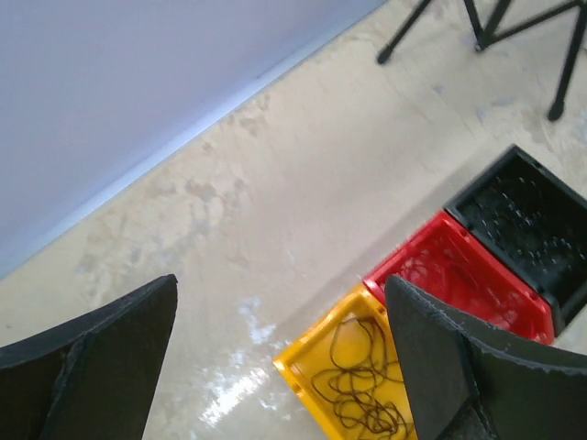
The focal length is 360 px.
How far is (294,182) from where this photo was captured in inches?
19.52

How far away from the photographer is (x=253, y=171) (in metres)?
0.506

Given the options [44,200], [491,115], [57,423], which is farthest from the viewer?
[491,115]

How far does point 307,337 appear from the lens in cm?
35.3

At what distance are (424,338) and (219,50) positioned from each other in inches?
19.46

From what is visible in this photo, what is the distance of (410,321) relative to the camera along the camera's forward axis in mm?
114

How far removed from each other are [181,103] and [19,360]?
0.502 metres

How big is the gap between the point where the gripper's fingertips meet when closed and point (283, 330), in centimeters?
30.3

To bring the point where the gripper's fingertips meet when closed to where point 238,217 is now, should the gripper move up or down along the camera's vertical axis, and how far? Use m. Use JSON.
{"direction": "up", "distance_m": 0.031}

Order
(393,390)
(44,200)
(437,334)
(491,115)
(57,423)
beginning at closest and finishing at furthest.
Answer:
(57,423) → (437,334) → (393,390) → (44,200) → (491,115)

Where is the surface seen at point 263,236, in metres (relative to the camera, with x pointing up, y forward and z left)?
(-0.019, 0.473, 0.047)

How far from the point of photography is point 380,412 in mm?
390

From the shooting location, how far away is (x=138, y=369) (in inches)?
4.31

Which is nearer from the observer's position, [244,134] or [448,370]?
[448,370]

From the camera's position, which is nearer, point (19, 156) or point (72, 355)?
point (72, 355)

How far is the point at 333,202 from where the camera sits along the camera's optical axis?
48.3 cm

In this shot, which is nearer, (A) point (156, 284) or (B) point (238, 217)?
(A) point (156, 284)

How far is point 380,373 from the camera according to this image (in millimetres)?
401

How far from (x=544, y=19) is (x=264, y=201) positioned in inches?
16.25

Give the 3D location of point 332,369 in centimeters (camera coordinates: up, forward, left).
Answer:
(-16.8, 40.7, -3.8)

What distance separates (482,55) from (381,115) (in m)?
0.193

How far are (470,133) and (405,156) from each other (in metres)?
0.099

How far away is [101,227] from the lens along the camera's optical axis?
1.620 ft

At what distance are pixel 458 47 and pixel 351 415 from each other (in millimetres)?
549

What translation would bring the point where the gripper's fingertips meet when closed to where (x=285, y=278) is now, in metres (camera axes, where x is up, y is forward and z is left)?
(-0.045, 0.304, 0.009)

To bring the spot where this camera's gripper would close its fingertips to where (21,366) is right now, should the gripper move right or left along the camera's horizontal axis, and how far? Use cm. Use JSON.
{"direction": "left", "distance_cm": 4.2}

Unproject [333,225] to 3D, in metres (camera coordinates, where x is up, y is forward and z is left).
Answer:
(-0.003, 0.472, -0.045)
